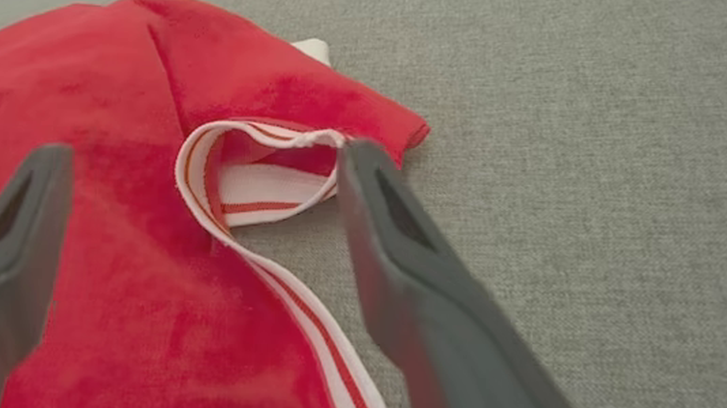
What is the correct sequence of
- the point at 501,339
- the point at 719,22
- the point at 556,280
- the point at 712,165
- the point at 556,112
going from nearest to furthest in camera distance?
the point at 501,339, the point at 556,280, the point at 712,165, the point at 556,112, the point at 719,22

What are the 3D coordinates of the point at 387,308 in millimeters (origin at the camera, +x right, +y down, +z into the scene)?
(3, 13, 87)

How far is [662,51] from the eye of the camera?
0.25 meters

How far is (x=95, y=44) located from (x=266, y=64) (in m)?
0.06

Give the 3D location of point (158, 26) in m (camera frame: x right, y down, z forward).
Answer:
(-0.072, -0.064, 0.221)

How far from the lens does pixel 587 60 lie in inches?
9.80

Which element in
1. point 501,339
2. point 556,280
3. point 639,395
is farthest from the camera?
point 556,280

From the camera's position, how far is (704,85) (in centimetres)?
23.0

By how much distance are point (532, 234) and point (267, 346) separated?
81mm

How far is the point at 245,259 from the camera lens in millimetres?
183

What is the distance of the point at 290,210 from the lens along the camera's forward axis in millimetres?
201

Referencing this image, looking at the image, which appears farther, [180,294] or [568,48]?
[568,48]

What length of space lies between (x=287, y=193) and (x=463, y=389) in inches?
5.34

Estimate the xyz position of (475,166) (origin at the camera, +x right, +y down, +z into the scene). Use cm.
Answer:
(3.5, -1.3, 21.9)

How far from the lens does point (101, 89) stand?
0.20 meters

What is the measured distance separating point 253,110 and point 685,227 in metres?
0.12

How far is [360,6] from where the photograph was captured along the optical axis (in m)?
0.31

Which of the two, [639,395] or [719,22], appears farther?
[719,22]

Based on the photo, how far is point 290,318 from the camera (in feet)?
0.58

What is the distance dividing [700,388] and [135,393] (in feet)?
0.43

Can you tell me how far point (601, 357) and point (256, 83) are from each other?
12.3 cm

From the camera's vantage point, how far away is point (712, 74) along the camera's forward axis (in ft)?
0.77
